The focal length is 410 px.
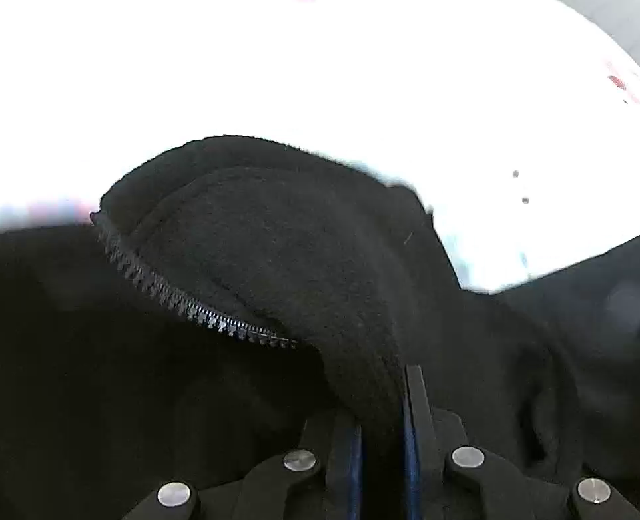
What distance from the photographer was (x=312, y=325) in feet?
0.392

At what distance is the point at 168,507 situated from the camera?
0.067m

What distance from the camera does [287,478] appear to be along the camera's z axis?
0.078m

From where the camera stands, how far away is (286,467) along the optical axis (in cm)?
8.2

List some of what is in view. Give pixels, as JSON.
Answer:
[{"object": "black fleece jacket", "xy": [269, 244]}]
